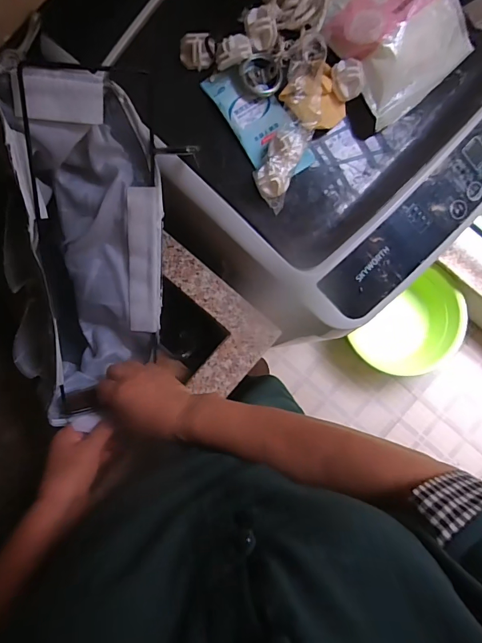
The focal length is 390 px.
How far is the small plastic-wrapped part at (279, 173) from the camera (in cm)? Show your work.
Edge pixels: (299, 124), (264, 200)
Real span ≈ 8.7 cm
Apparent span = √((299 - 264)² + (200 - 124)²) = 84 px
Depth = focal length × real span / apparent span = 390 × 8.7 / 84 = 40.4 cm
